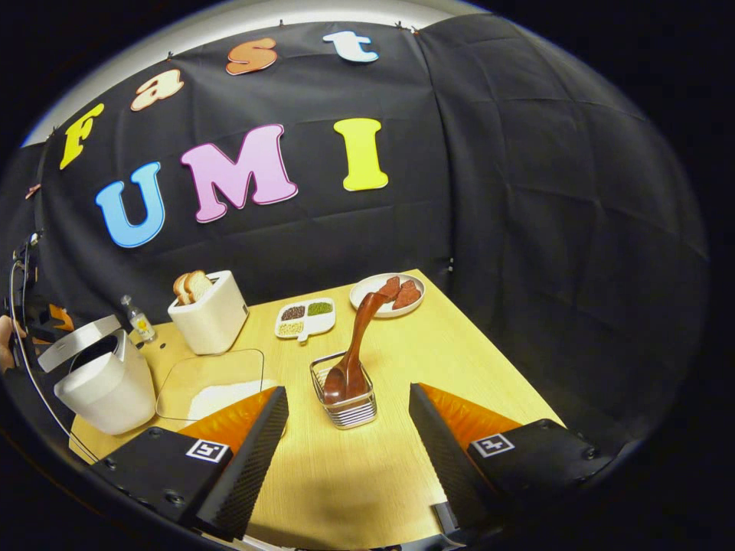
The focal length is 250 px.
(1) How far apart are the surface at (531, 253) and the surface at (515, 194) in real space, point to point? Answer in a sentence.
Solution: The actual distance between the surface at (531, 253) and the surface at (515, 194) is close to 217mm.
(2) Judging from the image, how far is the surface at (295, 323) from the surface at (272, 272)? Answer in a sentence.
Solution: Taking depth into account, the surface at (295, 323) and the surface at (272, 272) are 293mm apart.
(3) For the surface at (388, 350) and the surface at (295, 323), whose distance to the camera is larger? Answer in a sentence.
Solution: Between the surface at (388, 350) and the surface at (295, 323), the greater distance from the camera belongs to the surface at (295, 323).
